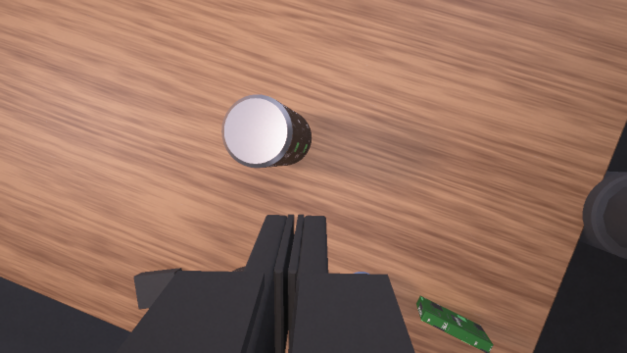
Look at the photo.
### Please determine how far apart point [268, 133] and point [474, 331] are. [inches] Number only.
12

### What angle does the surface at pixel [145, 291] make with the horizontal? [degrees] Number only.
0

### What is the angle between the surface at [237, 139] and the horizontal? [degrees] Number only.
0

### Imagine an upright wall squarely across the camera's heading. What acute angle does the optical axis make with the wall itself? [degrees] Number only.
9

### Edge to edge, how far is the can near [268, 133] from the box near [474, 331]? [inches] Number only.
8

